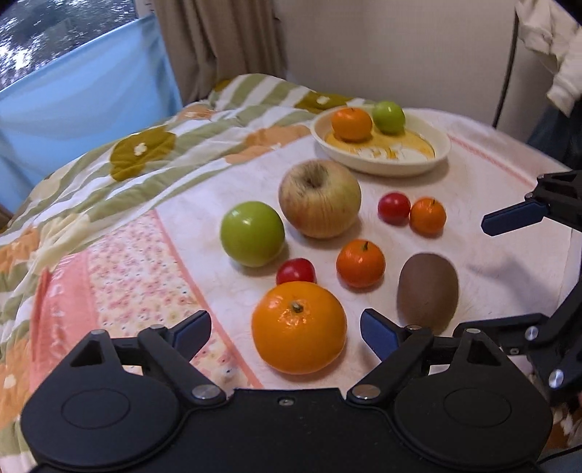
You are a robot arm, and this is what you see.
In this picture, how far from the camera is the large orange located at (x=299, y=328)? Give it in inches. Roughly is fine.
The camera is 6 inches from the large orange located at (x=299, y=328).

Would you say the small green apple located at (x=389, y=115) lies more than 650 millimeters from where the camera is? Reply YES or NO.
NO

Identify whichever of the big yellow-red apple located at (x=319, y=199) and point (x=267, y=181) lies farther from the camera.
Point (x=267, y=181) is the farther one.

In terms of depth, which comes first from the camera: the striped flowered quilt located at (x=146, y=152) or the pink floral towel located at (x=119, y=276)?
The pink floral towel, by the look of it.

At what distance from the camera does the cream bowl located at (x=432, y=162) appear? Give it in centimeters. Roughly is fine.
That's 27 centimeters.

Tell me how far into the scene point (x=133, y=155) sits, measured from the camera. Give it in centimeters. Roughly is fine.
78 centimeters.

